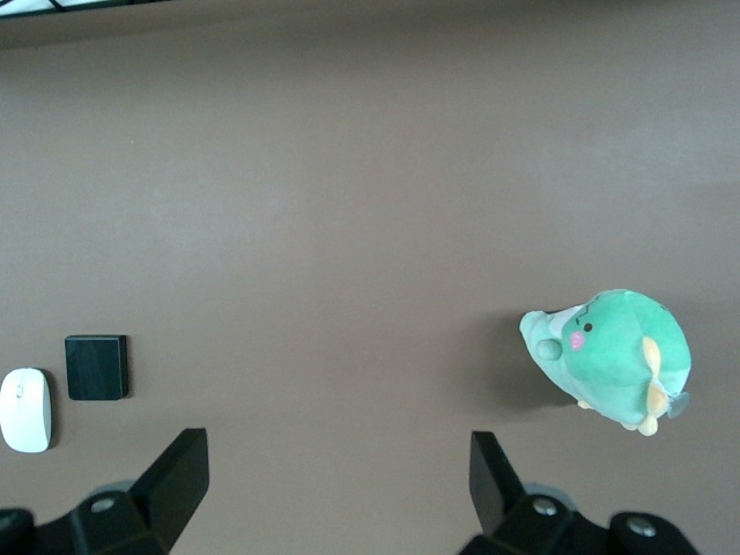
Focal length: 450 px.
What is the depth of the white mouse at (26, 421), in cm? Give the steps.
Physical size: about 11.3 cm
Endpoints: (26, 368), (26, 452)
Size in pixels = 452 - 368 = 84 px
Distance from the camera = focal length * physical size / size in pixels = 450 * 11.3 / 84 = 60.5 cm
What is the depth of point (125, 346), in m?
0.58
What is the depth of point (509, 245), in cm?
55.6
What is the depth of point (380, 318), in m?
0.57
